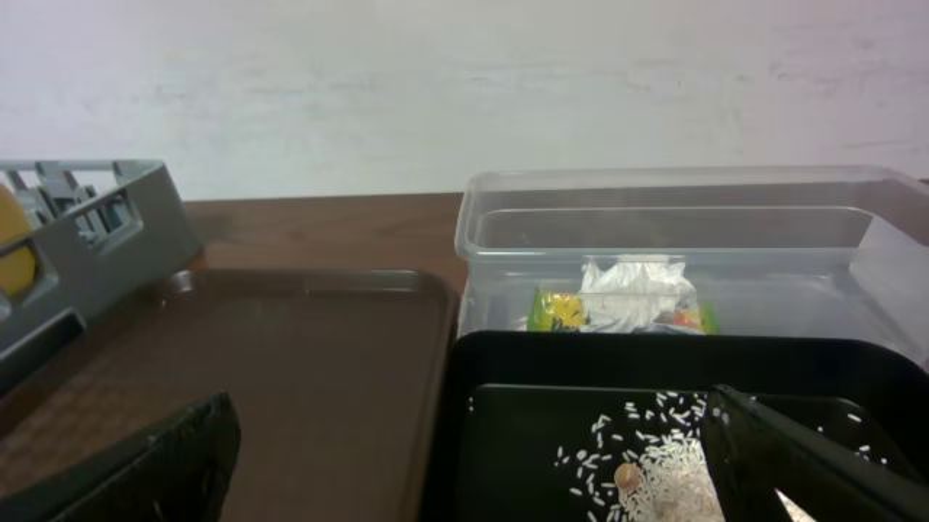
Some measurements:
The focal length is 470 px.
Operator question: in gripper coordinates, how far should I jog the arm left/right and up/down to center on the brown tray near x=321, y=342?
left: 11.1 cm / down: 14.4 cm
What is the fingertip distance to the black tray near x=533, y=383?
23.6 cm
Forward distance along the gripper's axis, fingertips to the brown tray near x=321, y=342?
23.9 cm
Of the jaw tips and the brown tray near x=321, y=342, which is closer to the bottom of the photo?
the jaw tips
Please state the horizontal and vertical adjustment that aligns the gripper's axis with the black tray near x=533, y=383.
right: 4.9 cm / down: 13.9 cm
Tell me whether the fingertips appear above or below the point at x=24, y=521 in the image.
above
